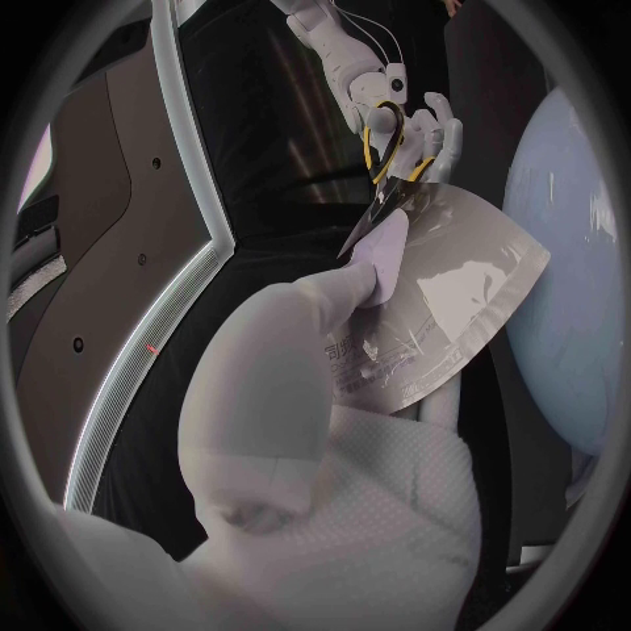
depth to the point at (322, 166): 1022 millimetres
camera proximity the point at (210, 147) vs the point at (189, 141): the point at (189, 141)
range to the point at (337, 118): 792 millimetres
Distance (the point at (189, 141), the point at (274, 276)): 1123 millimetres
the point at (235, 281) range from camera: 1288 millimetres
